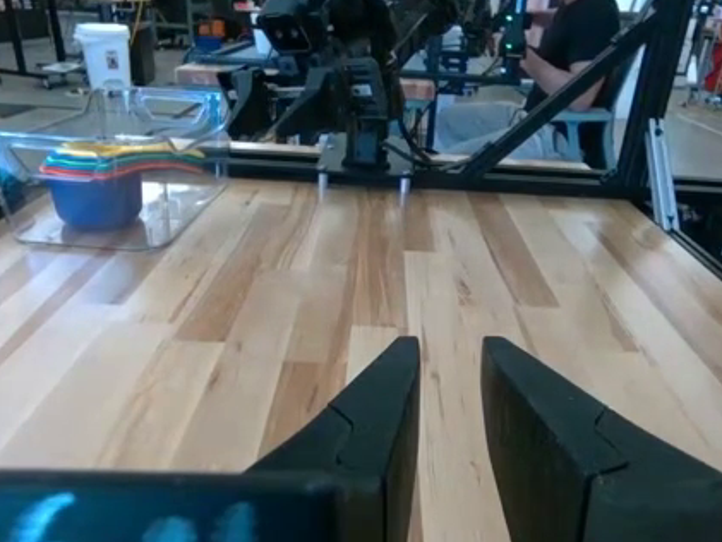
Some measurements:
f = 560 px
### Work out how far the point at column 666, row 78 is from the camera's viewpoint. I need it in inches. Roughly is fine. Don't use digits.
twenty-six inches

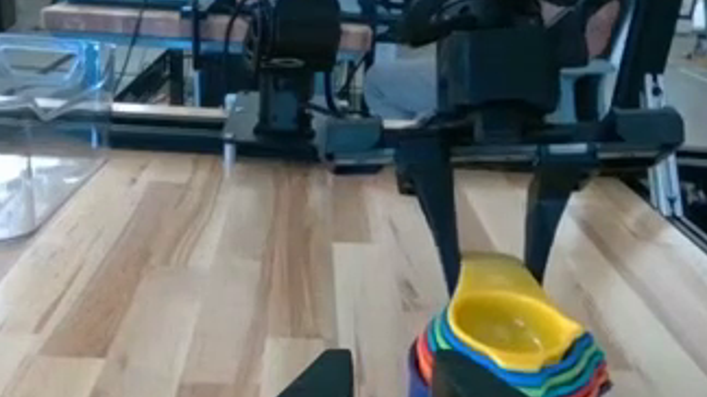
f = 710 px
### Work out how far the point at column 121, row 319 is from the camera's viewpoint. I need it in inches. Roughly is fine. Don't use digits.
seventeen inches

